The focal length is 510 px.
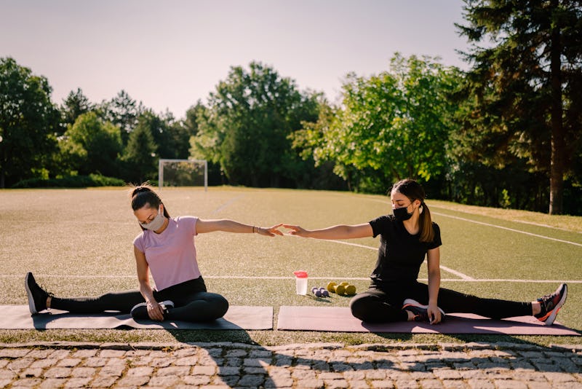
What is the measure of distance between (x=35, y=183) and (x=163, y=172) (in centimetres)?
1181

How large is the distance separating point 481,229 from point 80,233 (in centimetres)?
1052

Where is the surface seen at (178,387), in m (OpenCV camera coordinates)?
(-0.71, 1.22, 3.24)

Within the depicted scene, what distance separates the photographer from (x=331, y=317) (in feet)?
16.1

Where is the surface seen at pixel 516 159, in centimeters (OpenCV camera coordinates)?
(1029, -158, 2334)

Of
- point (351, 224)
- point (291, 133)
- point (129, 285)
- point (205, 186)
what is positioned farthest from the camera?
point (291, 133)

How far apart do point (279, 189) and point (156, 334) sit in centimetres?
4969

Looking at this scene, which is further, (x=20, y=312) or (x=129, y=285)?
(x=129, y=285)

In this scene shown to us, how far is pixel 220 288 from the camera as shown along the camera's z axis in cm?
627

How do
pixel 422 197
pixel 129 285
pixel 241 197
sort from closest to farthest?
pixel 422 197, pixel 129 285, pixel 241 197

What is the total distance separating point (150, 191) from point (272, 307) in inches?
68.4

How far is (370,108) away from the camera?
3509 centimetres

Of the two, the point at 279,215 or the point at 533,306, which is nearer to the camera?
the point at 533,306

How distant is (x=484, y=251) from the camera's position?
32.2ft

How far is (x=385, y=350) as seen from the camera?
397 cm

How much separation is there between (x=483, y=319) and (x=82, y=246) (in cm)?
752

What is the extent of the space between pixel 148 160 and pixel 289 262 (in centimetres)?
6772

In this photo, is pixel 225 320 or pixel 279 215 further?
pixel 279 215

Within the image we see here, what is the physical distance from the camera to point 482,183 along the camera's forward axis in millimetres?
36719

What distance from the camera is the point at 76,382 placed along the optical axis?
3.27 metres

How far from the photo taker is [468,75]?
70.4 ft

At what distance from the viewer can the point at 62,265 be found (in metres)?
7.65

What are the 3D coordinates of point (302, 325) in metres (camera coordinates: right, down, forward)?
(0.10, 1.18, 4.60)
